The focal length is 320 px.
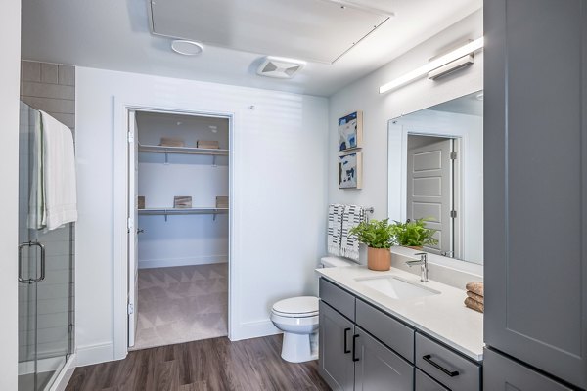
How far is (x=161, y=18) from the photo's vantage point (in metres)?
1.71

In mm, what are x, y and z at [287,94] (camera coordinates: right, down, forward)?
(-61, -975, 3121)

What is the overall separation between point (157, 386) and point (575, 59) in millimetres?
2755

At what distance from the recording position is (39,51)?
2221 millimetres

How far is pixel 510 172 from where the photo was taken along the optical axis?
101 centimetres

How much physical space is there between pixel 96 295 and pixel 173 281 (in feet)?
7.28

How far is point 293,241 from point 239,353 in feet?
3.56

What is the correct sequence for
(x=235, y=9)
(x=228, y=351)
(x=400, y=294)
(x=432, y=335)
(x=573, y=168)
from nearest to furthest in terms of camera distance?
(x=573, y=168), (x=432, y=335), (x=235, y=9), (x=400, y=294), (x=228, y=351)

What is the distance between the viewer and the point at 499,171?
104cm

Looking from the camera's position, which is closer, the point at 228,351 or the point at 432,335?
the point at 432,335

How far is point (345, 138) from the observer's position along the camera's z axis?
2.89 m

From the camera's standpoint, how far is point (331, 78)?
2.75 m

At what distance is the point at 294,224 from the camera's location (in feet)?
10.4

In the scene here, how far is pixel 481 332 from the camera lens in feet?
4.20

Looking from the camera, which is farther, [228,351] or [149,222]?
[149,222]

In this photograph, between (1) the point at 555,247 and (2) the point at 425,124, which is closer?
(1) the point at 555,247

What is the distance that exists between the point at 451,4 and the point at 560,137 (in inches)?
45.8

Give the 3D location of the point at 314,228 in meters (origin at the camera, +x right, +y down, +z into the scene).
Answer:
(0.21, 0.33, 3.27)

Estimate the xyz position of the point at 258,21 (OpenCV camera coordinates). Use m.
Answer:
(-0.19, -0.94, 1.76)

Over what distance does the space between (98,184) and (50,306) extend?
3.02 ft

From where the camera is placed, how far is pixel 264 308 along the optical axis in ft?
10.0

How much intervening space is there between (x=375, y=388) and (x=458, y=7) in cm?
202

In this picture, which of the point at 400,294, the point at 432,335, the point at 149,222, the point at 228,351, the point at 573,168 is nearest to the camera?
the point at 573,168
